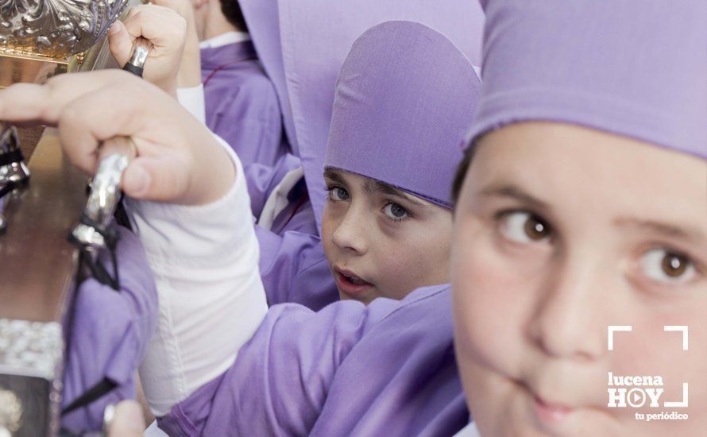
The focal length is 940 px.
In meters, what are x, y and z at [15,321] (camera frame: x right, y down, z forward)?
(-0.15, 0.05, 0.42)

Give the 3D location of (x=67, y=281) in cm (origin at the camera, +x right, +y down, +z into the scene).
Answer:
(-14, 3, 46)

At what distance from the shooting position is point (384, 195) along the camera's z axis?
1288mm

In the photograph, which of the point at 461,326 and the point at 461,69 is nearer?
the point at 461,326

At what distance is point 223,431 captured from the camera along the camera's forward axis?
80 centimetres

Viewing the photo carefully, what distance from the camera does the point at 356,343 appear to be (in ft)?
2.65

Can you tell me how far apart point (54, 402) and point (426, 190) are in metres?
0.91

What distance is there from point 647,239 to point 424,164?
78 centimetres

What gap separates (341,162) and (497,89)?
709mm

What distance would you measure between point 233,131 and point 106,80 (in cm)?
137

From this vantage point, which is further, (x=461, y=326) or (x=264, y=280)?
(x=264, y=280)

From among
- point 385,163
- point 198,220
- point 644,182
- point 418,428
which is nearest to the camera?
point 644,182

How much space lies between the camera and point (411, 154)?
4.22ft

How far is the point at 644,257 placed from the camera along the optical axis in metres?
0.52

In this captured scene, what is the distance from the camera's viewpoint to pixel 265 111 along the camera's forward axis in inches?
75.9

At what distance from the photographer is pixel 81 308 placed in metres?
0.49

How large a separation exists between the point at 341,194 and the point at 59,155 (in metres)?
0.75

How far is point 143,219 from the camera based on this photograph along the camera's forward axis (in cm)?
63

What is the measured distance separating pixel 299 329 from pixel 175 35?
41 cm

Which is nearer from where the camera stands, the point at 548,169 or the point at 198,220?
the point at 548,169

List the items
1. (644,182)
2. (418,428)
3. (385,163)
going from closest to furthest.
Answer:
(644,182)
(418,428)
(385,163)

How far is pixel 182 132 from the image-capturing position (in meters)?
0.59

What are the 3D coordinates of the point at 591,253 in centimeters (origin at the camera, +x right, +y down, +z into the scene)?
(13, 2, 52)
